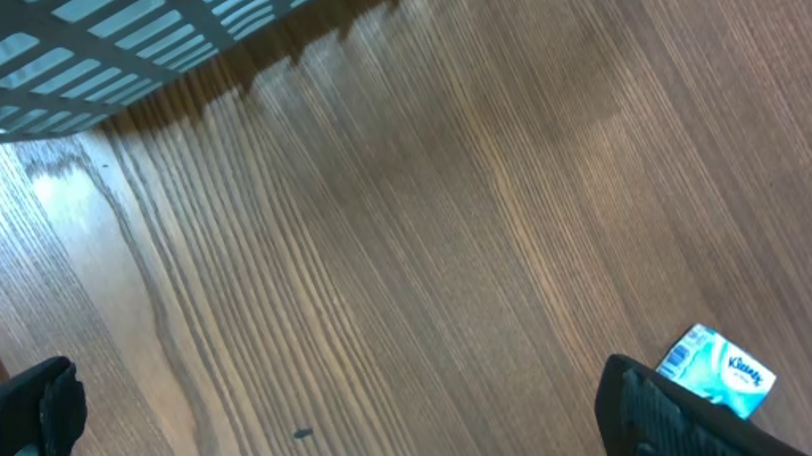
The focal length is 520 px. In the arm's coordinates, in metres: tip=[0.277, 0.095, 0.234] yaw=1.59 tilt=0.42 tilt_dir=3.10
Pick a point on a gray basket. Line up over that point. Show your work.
Gray basket: at (16, 19)
Spot straight below the gripper: (329, 242)
Error right in the picture ≈ -0.084 m
Error up in the picture ≈ 0.081 m
Picture right, in the arm's axes = (cos(yaw), sin(yaw)) = (cos(1.59), sin(1.59)) = (-0.019, 1.000)
Picture up, in the arm's axes = (-sin(yaw), cos(yaw)) = (-1.000, -0.019)
Move = error right * picture right + error up * picture up = -0.084 * (-0.019, 1.000) + 0.081 * (-1.000, -0.019) = (-0.079, -0.086) m
New position = tip + move = (0.277, 0.095) + (-0.079, -0.086) = (0.198, 0.009) m
Length of the move = sqrt((-0.079)^2 + (-0.086)^2) = 0.117 m
Already lined up (within 0.02 m)? 0.117 >= 0.02, so no
